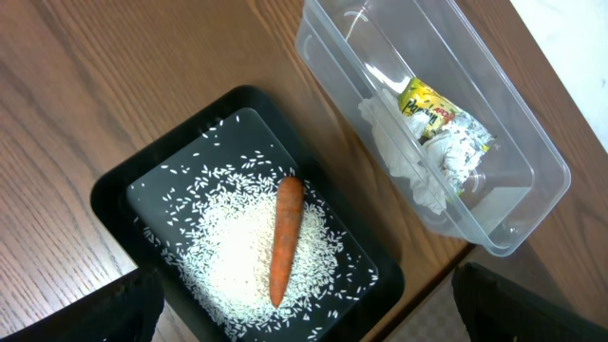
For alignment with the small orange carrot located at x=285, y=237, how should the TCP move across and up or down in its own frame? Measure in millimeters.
To line the gripper up with the small orange carrot located at x=285, y=237 in its own frame, it should move 20 millimeters to the left and 124 millimeters down.
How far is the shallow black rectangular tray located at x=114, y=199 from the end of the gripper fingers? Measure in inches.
10.5 inches away.
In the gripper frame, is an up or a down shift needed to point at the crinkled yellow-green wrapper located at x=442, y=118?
In the gripper's frame, pointing straight at the crinkled yellow-green wrapper located at x=442, y=118 requires the gripper to move down.
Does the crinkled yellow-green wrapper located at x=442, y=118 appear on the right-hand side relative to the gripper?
yes
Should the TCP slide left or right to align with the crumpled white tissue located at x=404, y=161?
Right!
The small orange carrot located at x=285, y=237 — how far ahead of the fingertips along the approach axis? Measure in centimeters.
17.8 centimeters from the fingertips.
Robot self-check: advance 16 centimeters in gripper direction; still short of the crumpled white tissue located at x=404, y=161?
yes
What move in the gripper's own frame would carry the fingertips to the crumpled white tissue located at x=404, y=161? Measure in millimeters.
In the gripper's own frame, the offset from the fingertips to the crumpled white tissue located at x=404, y=161 is 100 millimeters to the right, 57 millimeters down and 216 millimeters forward.
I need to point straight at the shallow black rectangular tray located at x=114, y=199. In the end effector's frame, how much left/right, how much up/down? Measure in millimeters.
It's 181 millimeters to the left and 80 millimeters down in the gripper's frame.
